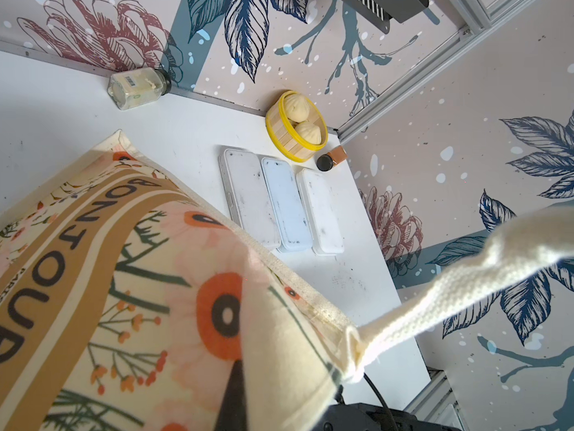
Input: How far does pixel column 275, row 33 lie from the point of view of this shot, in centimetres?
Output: 57.5 centimetres
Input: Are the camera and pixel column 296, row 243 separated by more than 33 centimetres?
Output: yes
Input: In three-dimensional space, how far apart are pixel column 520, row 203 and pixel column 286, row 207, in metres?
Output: 0.536 metres
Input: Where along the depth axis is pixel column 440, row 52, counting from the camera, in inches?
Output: 31.2 inches
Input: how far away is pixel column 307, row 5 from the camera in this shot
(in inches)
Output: 21.7 inches
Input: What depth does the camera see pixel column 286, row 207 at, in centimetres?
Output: 60.1 centimetres
